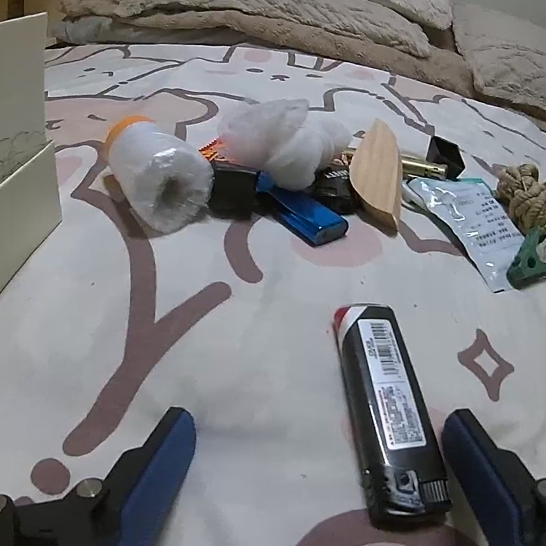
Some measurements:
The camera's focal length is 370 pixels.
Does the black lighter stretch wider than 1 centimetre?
yes

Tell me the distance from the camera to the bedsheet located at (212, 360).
11.9 centimetres

